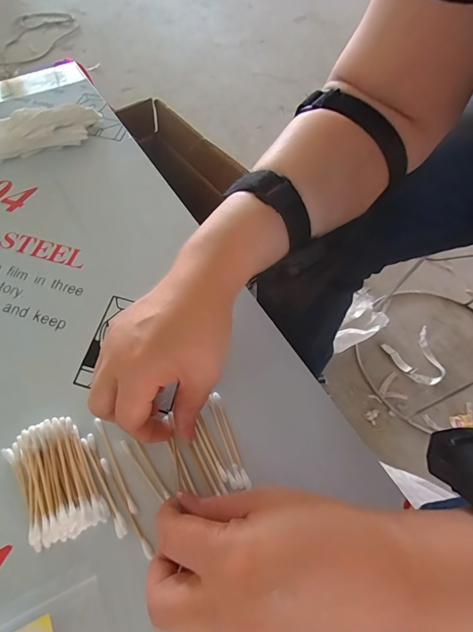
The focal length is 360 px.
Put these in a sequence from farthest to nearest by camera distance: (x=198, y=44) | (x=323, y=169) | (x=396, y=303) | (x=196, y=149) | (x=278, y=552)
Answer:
(x=198, y=44), (x=396, y=303), (x=196, y=149), (x=323, y=169), (x=278, y=552)

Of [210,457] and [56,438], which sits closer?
[56,438]

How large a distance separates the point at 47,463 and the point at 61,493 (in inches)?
0.89

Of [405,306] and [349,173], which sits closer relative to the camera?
[349,173]

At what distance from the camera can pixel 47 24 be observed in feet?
4.640

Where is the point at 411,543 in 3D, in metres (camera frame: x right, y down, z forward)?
(0.083, 0.111, 0.195)

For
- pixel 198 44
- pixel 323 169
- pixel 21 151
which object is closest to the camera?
pixel 323 169

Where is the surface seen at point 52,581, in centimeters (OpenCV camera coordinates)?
(-11.8, 16.7, 21.3)

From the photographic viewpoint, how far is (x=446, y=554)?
0.192 metres

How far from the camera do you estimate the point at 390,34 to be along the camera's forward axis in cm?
25.8

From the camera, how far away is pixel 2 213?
14.05 inches

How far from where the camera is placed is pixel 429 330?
0.909 meters

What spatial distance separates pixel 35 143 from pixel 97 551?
0.432 metres

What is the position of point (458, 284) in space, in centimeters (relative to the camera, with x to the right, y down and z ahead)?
(53.5, -8.2, 99.4)

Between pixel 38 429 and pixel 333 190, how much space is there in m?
0.280

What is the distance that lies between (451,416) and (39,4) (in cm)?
220.5

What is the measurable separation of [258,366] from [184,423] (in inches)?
3.53

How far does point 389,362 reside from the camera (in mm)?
841

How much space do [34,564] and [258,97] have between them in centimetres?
140.5

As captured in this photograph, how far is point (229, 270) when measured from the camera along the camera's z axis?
25.4 centimetres

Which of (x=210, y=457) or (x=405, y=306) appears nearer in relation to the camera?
(x=210, y=457)

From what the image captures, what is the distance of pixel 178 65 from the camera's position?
136.9 cm

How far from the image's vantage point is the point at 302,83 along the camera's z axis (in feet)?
4.400
